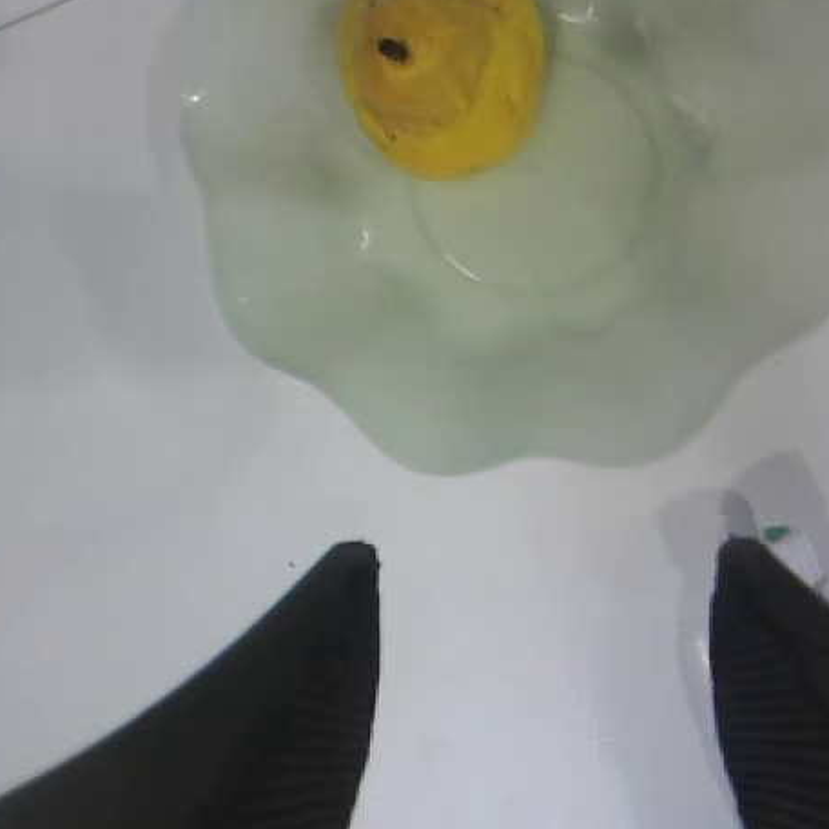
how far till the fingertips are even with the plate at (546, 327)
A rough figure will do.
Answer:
About 21cm.
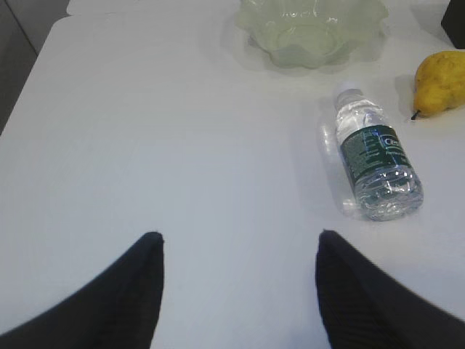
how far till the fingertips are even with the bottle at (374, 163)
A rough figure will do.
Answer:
About 23cm.
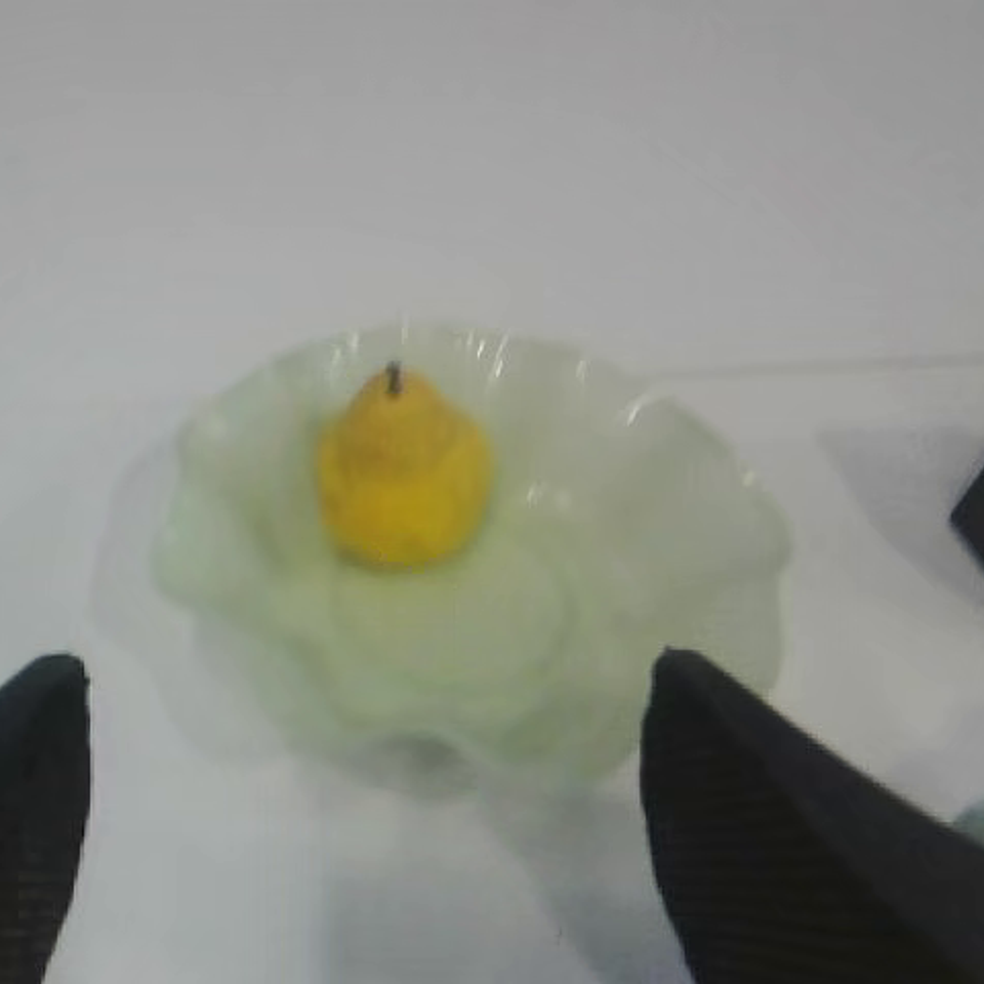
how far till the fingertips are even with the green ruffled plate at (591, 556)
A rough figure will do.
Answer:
About 28cm.
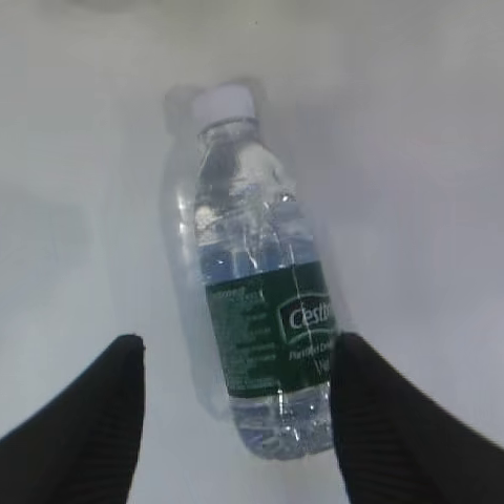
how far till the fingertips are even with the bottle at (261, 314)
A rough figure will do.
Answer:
About 10cm.
